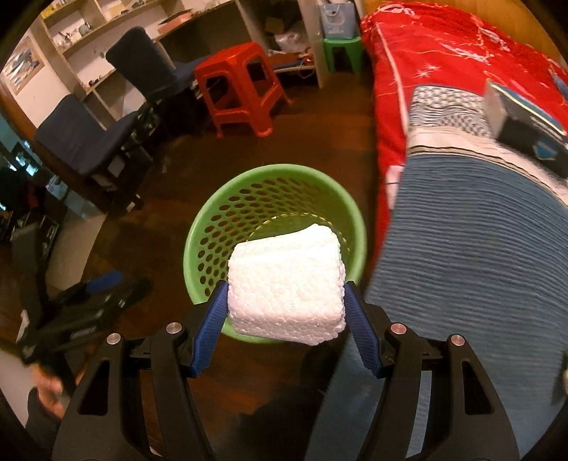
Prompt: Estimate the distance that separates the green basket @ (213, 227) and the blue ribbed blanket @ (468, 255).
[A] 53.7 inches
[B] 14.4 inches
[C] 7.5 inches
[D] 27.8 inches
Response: B

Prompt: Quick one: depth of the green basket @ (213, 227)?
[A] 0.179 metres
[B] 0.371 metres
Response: B

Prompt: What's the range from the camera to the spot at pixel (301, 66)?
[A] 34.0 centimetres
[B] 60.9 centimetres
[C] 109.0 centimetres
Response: C

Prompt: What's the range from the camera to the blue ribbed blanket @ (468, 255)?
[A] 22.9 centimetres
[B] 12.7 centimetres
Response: B

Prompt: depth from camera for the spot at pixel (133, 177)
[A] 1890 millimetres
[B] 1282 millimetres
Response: B

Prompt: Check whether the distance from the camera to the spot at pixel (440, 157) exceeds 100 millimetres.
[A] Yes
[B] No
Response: A

